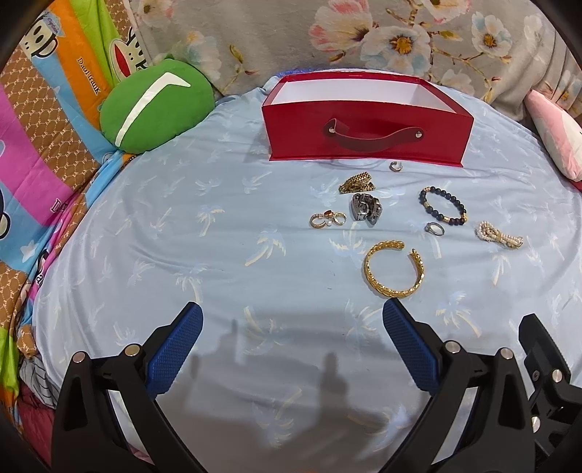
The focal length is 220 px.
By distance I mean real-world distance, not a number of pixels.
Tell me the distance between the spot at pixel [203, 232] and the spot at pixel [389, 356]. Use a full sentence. Between the spot at pixel [203, 232] and the spot at pixel [389, 356], the distance is 9.5 inches.
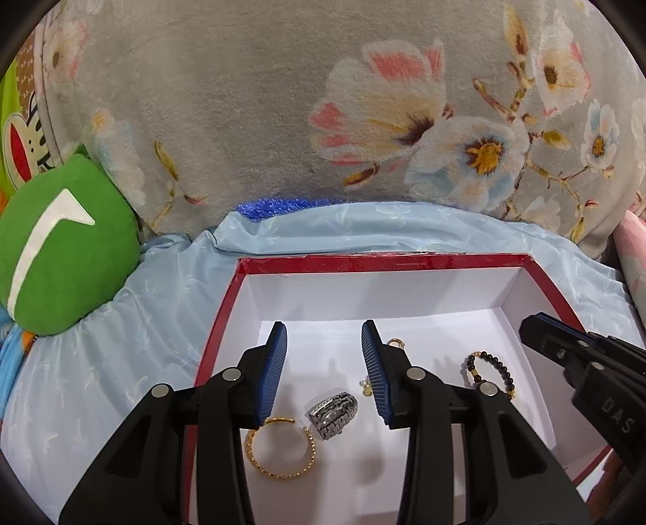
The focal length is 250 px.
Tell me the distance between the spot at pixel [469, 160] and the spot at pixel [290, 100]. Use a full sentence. Between the spot at pixel [469, 160] and the spot at pixel [290, 100], the distance is 10.5 inches.
